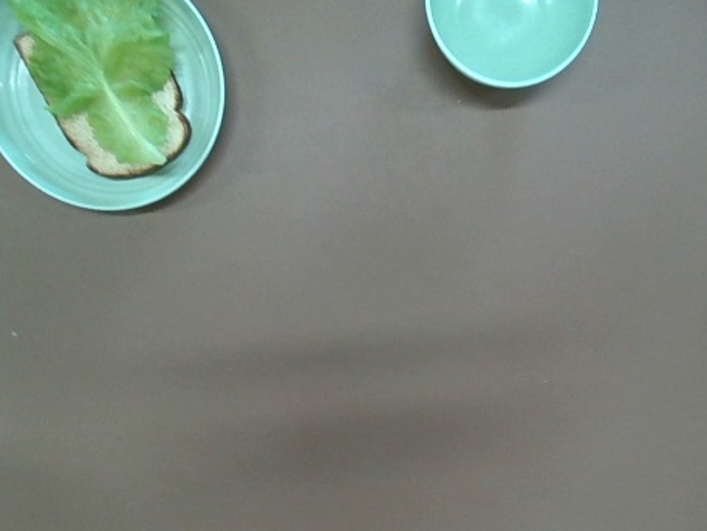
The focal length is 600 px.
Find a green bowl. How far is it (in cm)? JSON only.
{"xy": [509, 3], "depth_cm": 49.8}
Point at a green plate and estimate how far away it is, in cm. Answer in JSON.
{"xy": [25, 133], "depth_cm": 49.6}
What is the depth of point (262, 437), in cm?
55.9
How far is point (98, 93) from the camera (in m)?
0.47
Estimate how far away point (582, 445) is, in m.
0.57
